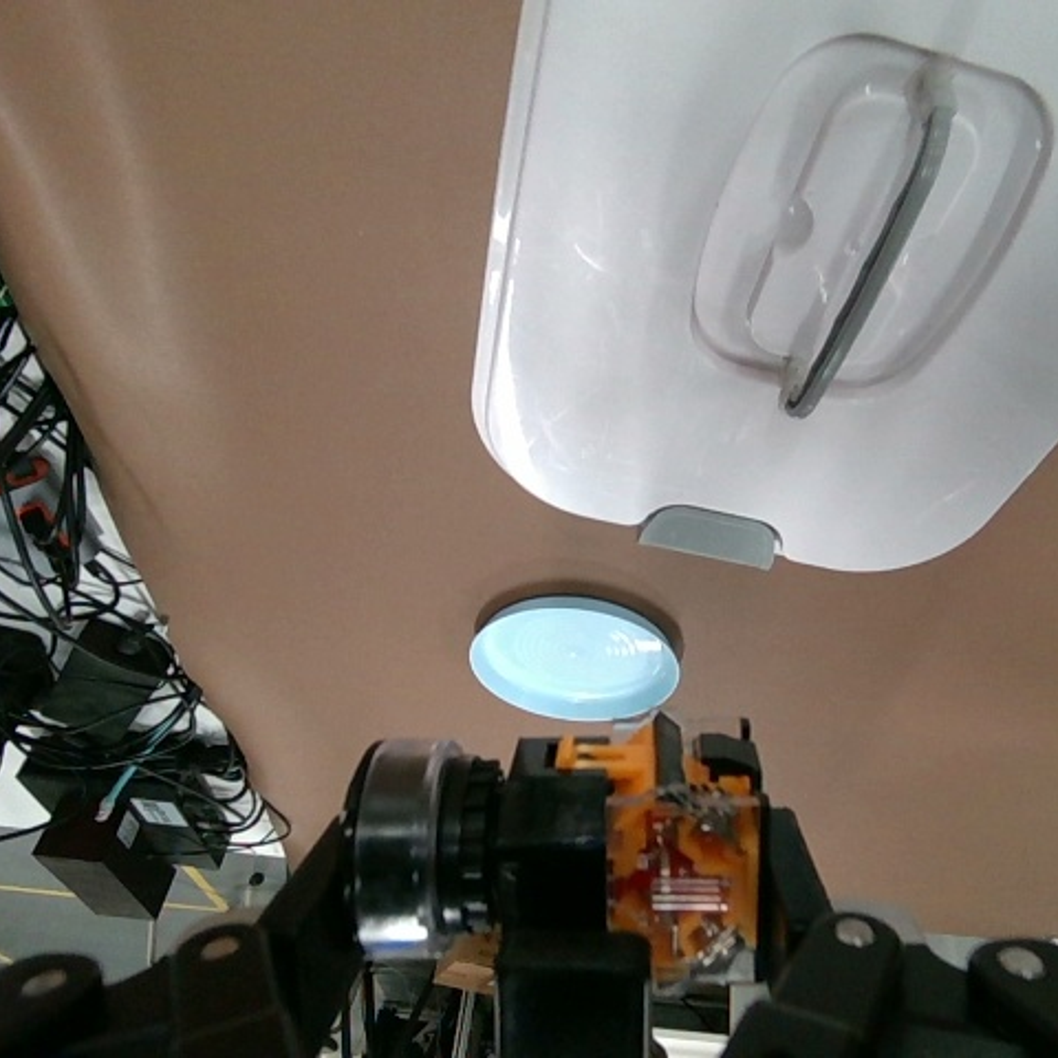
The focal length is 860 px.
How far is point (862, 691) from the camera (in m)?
0.779
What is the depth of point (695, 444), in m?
0.356
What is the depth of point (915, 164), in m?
0.236
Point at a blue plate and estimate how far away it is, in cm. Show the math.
Location: (560, 655)
Opposite edges: (470, 659), (675, 659)
Size in the image = 675 - 470 = 205 px
Real size ≈ 18.1 cm
Depth = focal length · real size / size in the image = 860 · 18.1 / 205 = 75.9 cm
